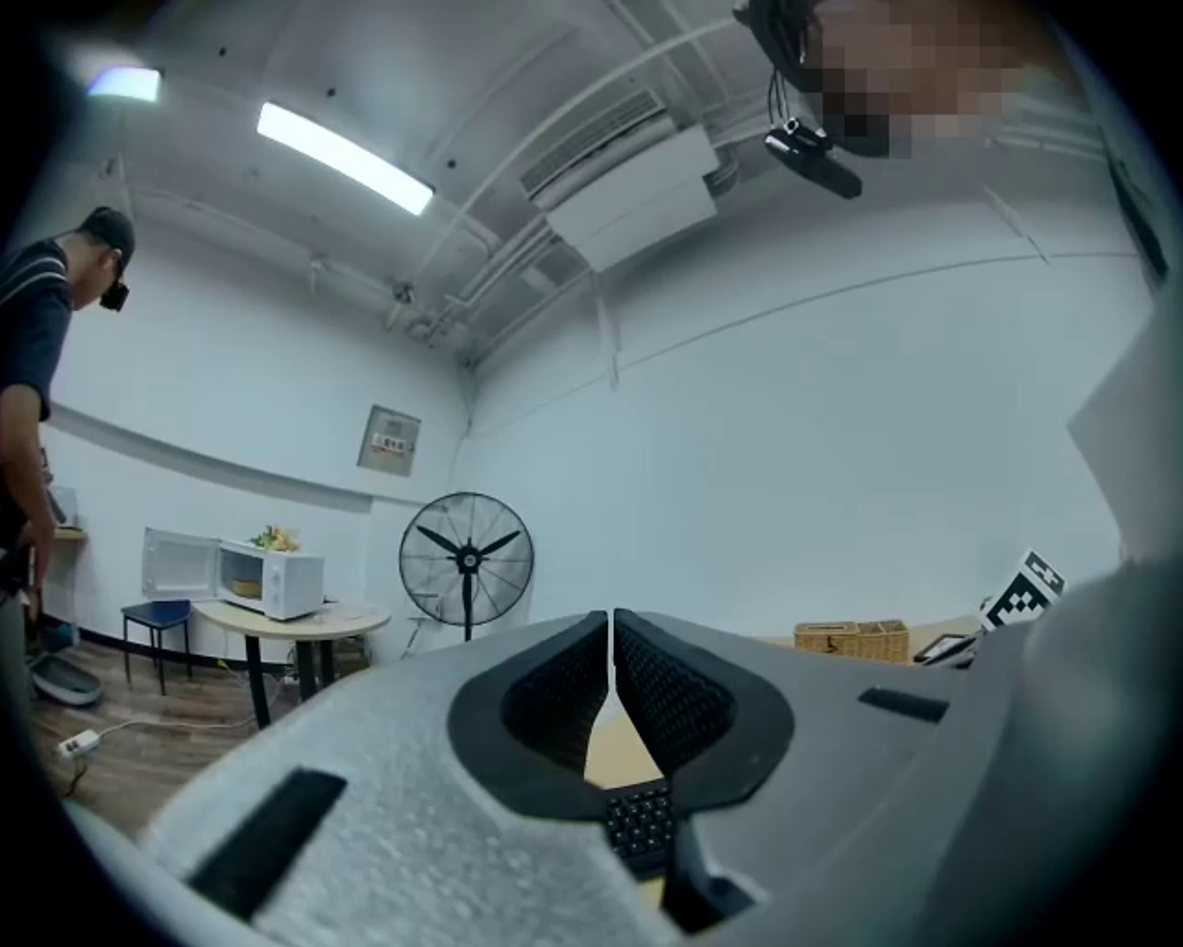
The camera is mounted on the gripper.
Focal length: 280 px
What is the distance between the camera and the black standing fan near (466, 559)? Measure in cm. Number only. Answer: 141.5
